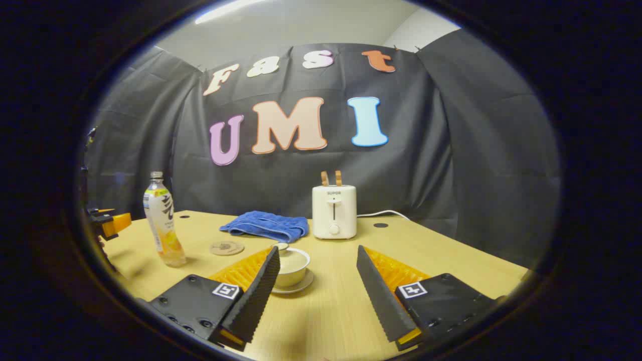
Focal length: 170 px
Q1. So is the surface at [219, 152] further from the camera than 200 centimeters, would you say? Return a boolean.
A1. False

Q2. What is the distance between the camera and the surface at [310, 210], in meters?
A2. Maybe 0.795 meters.

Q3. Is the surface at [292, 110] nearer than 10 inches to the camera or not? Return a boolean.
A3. False

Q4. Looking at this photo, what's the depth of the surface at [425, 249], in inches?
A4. 12.1 inches from the camera.

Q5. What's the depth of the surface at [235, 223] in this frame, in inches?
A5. I'd say 18.7 inches.

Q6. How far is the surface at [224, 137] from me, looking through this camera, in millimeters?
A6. Somewhere near 834 millimeters.

